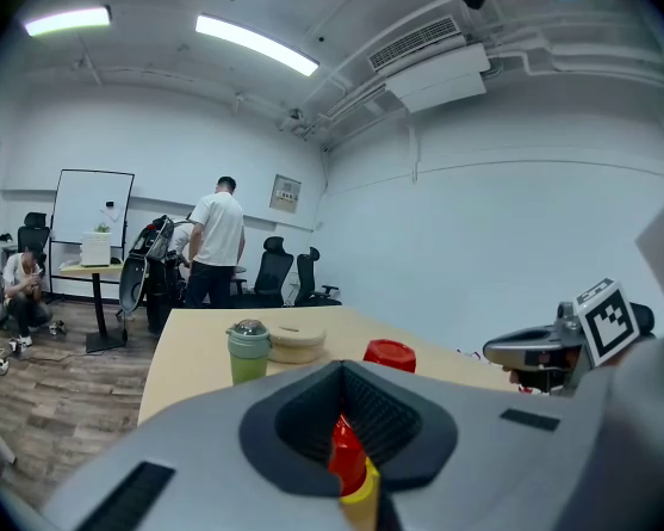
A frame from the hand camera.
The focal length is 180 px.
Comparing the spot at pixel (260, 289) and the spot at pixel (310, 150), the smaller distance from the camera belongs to the spot at pixel (260, 289).
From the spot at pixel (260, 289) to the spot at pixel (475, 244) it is 2.2 m.
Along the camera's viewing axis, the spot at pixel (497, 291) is 1.1 m out.
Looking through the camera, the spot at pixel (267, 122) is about 2.4 m away.
